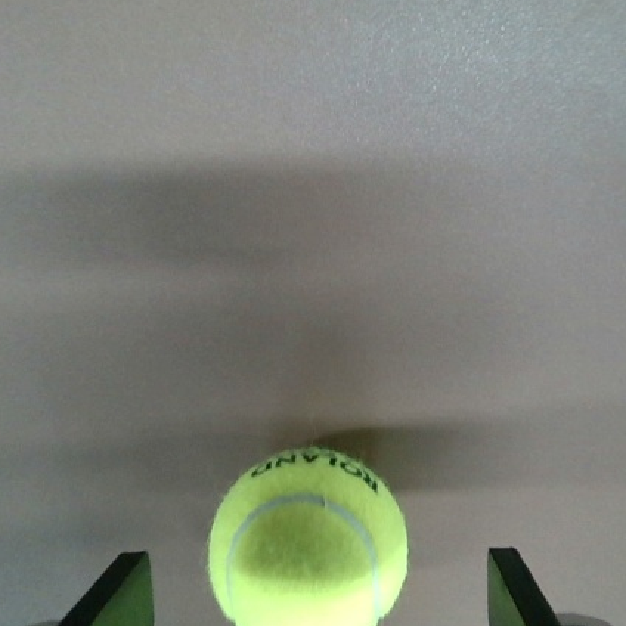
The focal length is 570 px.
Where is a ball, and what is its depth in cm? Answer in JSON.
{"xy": [307, 549], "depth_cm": 16.8}
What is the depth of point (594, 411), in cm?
21.0
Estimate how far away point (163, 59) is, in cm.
17.1
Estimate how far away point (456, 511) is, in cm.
22.7
